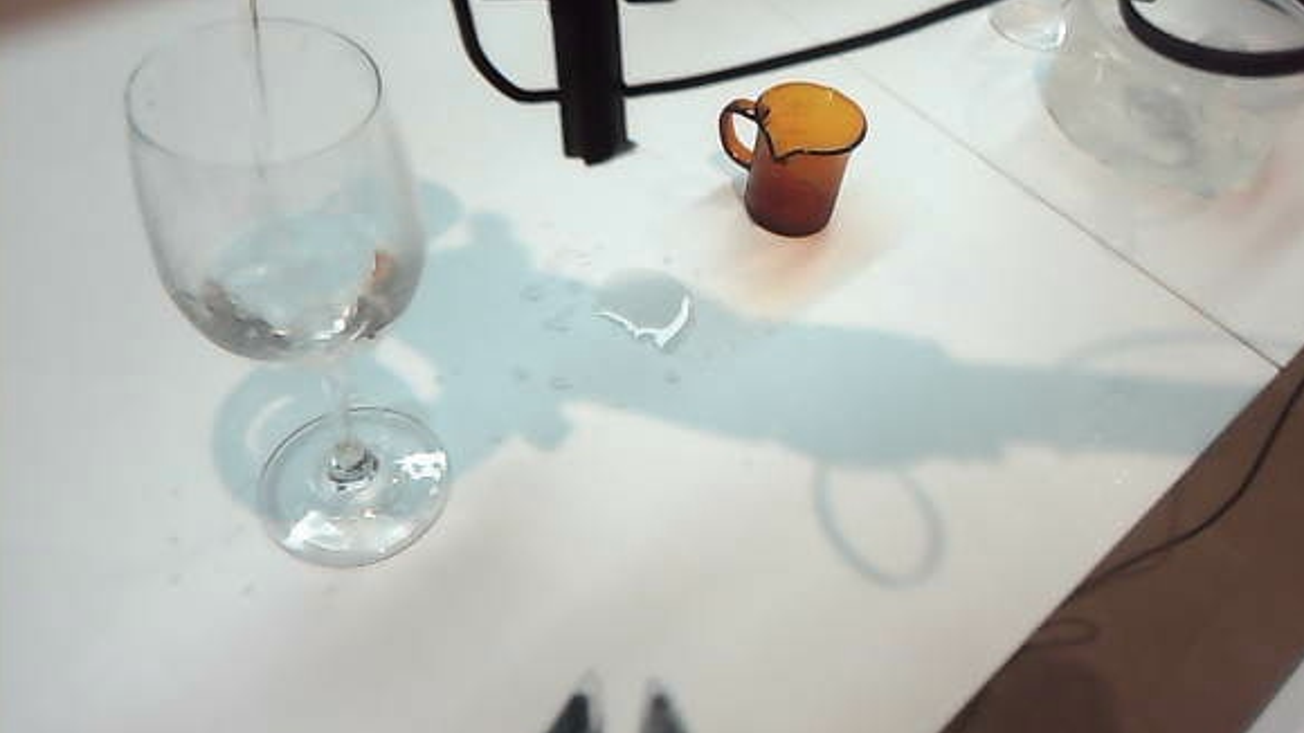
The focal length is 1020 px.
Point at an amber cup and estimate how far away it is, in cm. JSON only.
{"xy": [812, 124], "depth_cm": 53.6}
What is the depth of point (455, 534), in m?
0.416
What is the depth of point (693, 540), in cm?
42.7
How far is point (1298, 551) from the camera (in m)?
1.124
